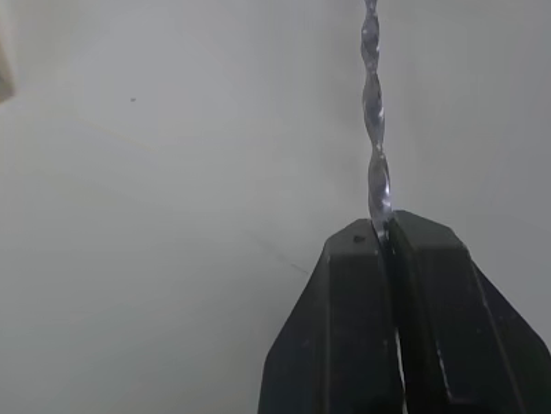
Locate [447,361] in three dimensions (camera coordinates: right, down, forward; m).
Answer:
(0.019, 0.017, 0.060)

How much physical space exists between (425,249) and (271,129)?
80 millimetres

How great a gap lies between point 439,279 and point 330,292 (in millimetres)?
14

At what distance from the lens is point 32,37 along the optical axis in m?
0.18

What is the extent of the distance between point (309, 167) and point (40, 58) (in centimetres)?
9.7

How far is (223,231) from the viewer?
0.13 metres

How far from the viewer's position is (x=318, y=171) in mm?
138

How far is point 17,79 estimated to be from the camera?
0.570 ft

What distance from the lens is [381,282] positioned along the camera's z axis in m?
0.07

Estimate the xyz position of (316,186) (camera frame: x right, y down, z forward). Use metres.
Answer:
(0.011, -0.005, 0.136)

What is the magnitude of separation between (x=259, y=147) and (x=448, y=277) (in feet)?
0.27

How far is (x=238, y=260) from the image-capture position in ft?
0.42

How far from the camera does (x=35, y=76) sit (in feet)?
0.57

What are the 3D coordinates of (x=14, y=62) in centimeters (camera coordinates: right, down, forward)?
(-8.2, -4.6, 17.8)

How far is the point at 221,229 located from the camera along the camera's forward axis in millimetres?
134

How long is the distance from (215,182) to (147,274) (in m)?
0.03

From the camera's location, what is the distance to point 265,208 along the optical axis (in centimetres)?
13.5
